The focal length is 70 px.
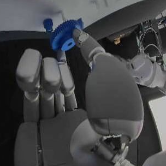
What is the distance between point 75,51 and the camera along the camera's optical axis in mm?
1015

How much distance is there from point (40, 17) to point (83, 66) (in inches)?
43.12

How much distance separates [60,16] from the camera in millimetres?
129

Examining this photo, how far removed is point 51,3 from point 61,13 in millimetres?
39

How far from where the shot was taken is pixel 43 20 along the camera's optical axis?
116 mm

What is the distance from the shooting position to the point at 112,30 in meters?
0.438

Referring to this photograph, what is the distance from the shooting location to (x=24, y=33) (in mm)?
128

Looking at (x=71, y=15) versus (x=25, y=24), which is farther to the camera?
(x=71, y=15)

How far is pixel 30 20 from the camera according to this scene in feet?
0.315

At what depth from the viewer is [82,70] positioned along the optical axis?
1.140 metres

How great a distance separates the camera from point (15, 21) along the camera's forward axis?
74 millimetres

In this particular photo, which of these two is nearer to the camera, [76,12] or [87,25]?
[76,12]

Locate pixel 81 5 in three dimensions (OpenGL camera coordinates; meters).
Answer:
(0.000, 0.128, -0.118)

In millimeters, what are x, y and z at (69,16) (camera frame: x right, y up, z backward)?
(-32, 125, -142)

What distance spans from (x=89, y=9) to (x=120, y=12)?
15.4 centimetres

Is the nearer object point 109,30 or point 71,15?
point 71,15

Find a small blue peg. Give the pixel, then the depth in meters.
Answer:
[48, 24], 0.119 meters

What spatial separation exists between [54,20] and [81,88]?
0.937m
